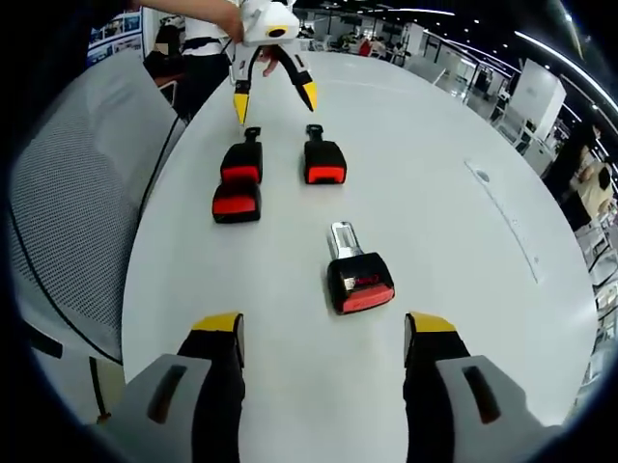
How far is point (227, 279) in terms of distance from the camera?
174 millimetres

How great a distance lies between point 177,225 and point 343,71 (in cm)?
86.8

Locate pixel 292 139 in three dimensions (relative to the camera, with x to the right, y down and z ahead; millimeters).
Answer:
(-39, -151, 314)

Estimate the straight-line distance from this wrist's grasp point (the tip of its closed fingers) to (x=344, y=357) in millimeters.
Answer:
50

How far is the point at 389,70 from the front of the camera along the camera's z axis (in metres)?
0.855

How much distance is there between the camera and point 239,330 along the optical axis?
88mm

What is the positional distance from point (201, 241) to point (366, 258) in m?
0.167

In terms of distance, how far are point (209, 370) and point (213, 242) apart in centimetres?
16.0

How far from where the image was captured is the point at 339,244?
0.198 m

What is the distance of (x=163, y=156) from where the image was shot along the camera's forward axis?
0.282 metres

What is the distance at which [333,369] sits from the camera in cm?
13.7

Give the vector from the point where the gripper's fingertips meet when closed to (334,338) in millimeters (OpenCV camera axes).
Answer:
(12, 27, 28)

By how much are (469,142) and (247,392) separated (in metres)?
0.709

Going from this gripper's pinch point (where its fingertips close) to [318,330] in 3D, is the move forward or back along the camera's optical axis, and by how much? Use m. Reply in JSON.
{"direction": "forward", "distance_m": 0.031}

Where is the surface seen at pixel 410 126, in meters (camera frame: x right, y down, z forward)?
(0.224, -0.246, 0.402)

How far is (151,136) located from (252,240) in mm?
298

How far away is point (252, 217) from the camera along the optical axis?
205mm

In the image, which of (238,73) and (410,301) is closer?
(410,301)

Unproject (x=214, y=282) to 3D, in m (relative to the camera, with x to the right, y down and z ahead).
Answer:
(-0.094, 0.048, 0.171)

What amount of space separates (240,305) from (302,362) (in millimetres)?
72

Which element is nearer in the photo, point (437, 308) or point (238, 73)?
point (437, 308)

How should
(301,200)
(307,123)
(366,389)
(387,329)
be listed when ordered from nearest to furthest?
(366,389) → (387,329) → (301,200) → (307,123)

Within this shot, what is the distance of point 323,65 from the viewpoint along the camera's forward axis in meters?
0.750

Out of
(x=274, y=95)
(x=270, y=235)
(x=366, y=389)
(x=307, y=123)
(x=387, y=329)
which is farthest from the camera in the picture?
(x=274, y=95)

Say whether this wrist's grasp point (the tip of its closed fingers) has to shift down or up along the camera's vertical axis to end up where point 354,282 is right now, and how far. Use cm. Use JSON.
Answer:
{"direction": "up", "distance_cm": 2.1}

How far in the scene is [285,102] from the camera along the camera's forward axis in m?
0.417

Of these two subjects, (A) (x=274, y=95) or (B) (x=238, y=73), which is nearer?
(B) (x=238, y=73)
